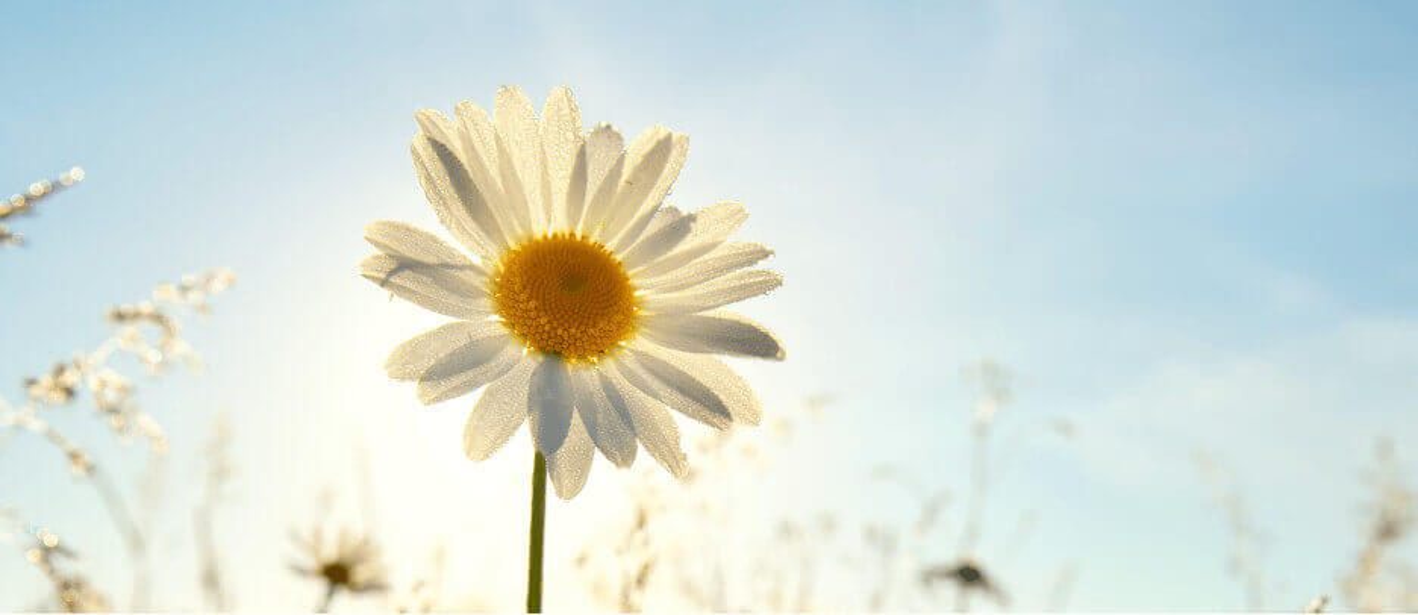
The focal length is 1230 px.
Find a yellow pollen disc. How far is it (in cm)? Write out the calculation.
Location: (565, 296)
Edge pixels: (497, 268), (634, 324)
Apparent size = sqrt((634 - 497)^2 + (324 - 268)^2) = 148 px
Physical size: about 1.7 cm
Depth = focal length * physical size / apparent size = 1230 * 1.7 / 148 = 14.1 cm
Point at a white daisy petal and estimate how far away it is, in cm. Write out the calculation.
Location: (521, 150)
Edge pixels: (506, 87), (540, 232)
Apparent size = sqrt((540 - 506)^2 + (232 - 87)^2) = 149 px
Physical size: about 1.7 cm
Depth = focal length * physical size / apparent size = 1230 * 1.7 / 149 = 14.0 cm
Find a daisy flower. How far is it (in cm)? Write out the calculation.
Location: (570, 288)
Edge pixels: (415, 140), (724, 427)
Apparent size = sqrt((724 - 415)^2 + (427 - 140)^2) = 422 px
Physical size: about 4.8 cm
Depth = focal length * physical size / apparent size = 1230 * 4.8 / 422 = 14.0 cm
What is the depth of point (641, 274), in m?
0.149
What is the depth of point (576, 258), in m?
0.150
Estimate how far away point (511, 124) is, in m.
0.138
